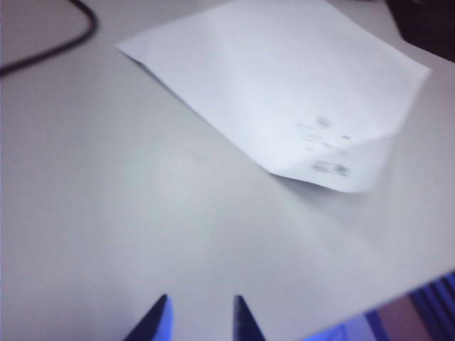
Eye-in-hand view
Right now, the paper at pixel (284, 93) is 214 mm from the gripper tips.
